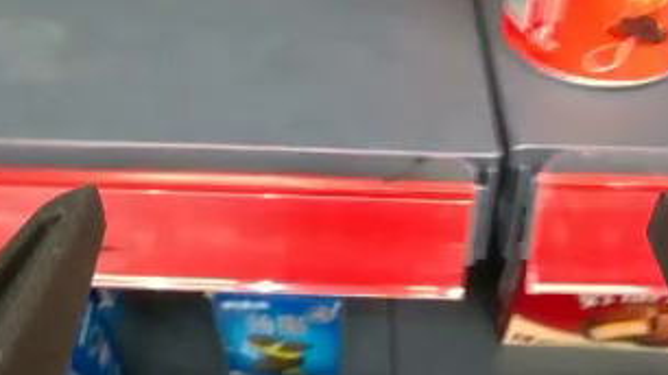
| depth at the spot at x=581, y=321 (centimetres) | 60.0 |
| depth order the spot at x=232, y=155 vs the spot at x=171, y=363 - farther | spot at x=171, y=363 |
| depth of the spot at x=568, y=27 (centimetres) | 23.2 |
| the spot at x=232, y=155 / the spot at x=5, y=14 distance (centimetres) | 11.9 |
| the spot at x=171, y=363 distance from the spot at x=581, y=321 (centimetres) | 34.9 |
